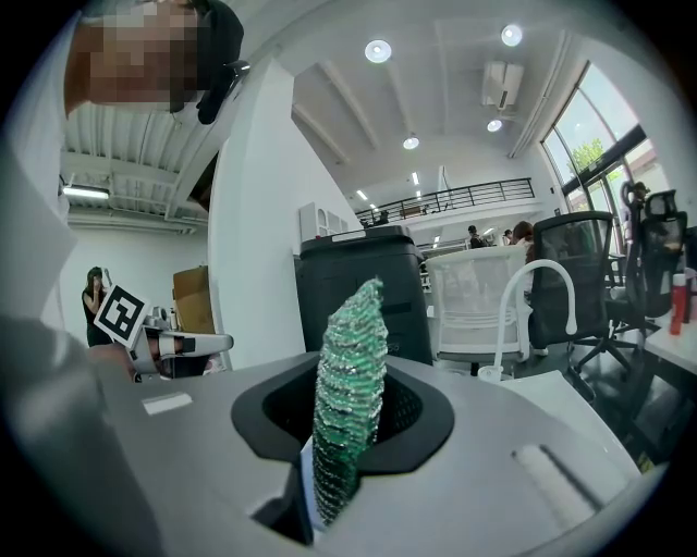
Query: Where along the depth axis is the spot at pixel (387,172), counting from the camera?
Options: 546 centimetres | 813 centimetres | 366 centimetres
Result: 546 centimetres
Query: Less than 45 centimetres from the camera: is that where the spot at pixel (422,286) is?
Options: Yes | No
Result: No
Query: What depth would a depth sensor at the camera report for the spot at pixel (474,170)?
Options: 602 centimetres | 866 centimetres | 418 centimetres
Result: 418 centimetres
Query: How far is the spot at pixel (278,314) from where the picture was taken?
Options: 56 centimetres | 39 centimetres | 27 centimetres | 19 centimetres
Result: 56 centimetres
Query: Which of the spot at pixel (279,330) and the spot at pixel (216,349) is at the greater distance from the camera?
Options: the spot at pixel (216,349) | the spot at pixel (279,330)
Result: the spot at pixel (279,330)
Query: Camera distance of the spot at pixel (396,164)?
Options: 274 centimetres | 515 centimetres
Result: 515 centimetres
